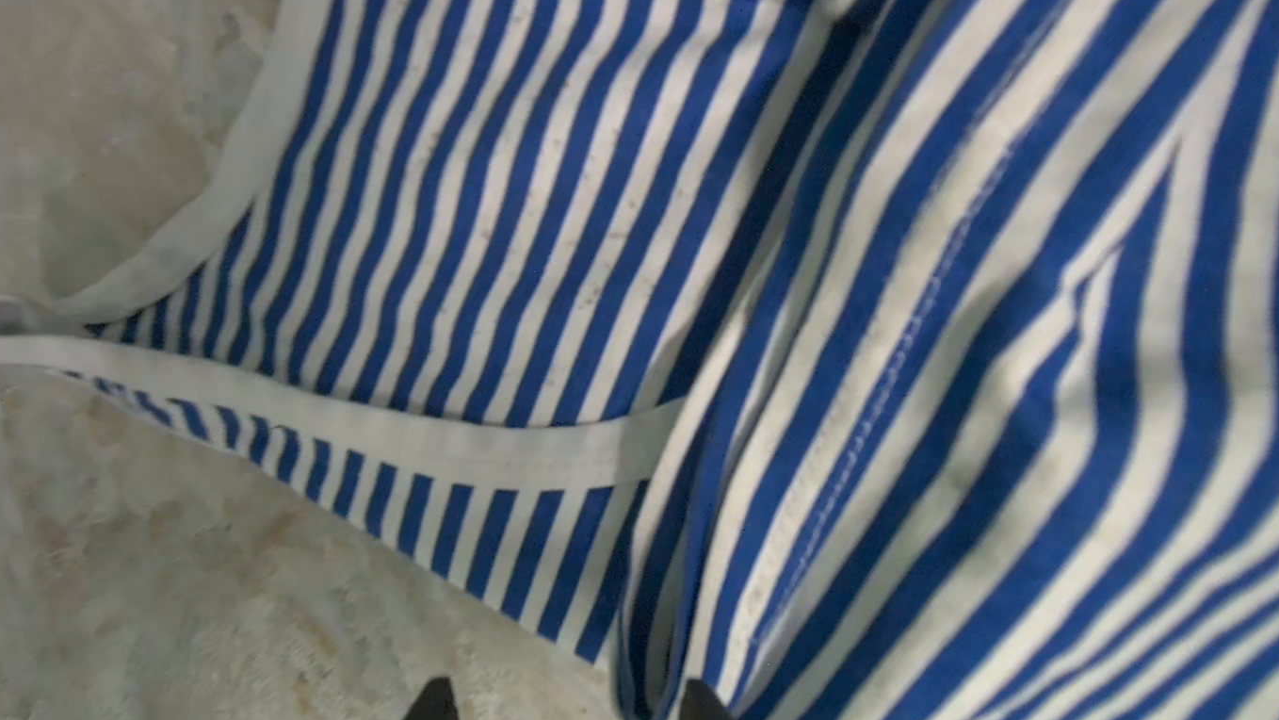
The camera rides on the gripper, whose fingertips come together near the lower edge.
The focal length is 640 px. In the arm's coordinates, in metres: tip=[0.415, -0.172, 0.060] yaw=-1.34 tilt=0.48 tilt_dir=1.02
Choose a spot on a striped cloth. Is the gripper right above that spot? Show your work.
Striped cloth: at (827, 245)
Where the gripper would land: (617, 603)
Offset right in the image ≈ 0.035 m
Offset up in the image ≈ 0.064 m
Image right, in the arm's axes = (cos(yaw), sin(yaw)) = (cos(-1.34), sin(-1.34)) = (0.229, -0.973)
Image up, in the arm's axes = (-sin(yaw), cos(yaw)) = (0.973, 0.229)
Move = offset right × image right + offset up × image up = 0.035 × (0.229, -0.973) + 0.064 × (0.973, 0.229) = (0.070, -0.019) m
Target = tip + move = (0.415, -0.172) + (0.070, -0.019) = (0.485, -0.191) m
Length of the move = √(0.070² + (-0.019)²) = 0.073 m
Lined up (within 0.02 m)? 0.073 ≥ 0.02, so no
